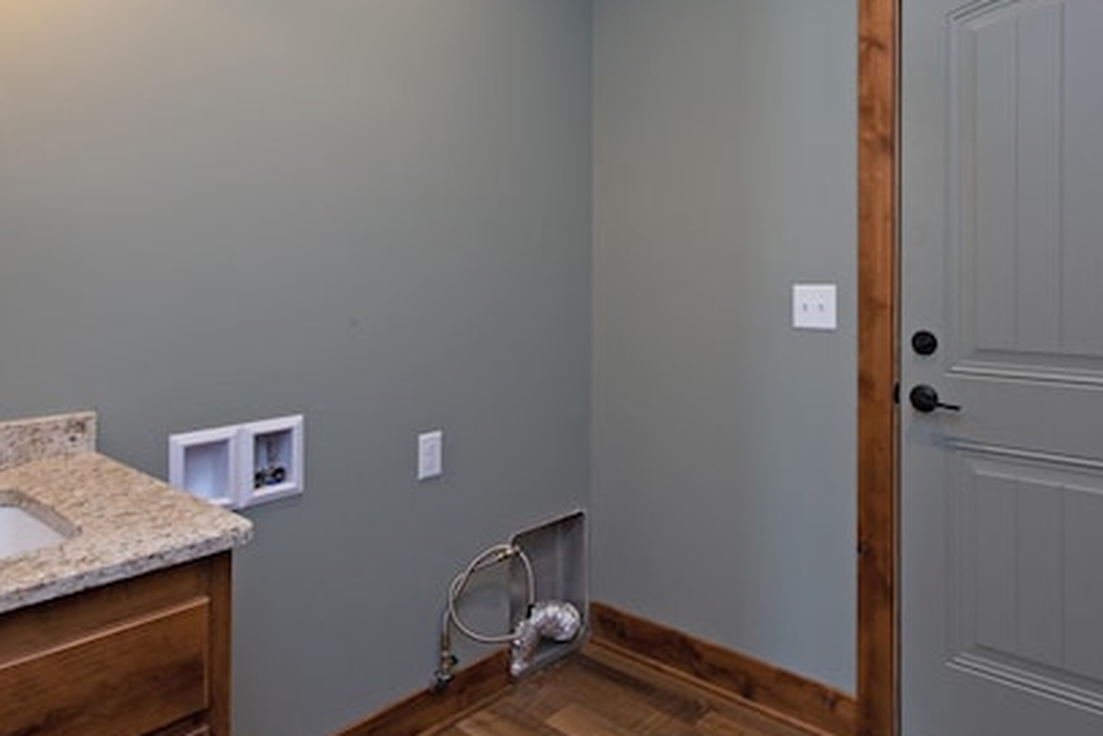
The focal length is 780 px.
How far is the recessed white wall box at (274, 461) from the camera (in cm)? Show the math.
Edges: (270, 418), (270, 501)
Physical span ~ 18.9 cm
Span in pixels = 501 - 418 = 83 px
Distance = focal length * physical span / span in pixels = 780 * 18.9 / 83 = 177.6 cm
